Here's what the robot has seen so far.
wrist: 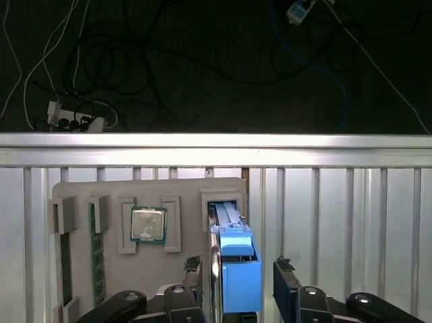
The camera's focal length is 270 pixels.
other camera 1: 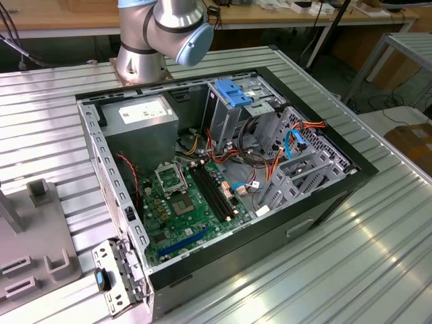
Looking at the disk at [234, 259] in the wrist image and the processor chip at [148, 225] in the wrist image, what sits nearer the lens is the disk.
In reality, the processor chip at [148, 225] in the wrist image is 0.035 m wide.
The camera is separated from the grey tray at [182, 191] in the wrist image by 0.284 m.
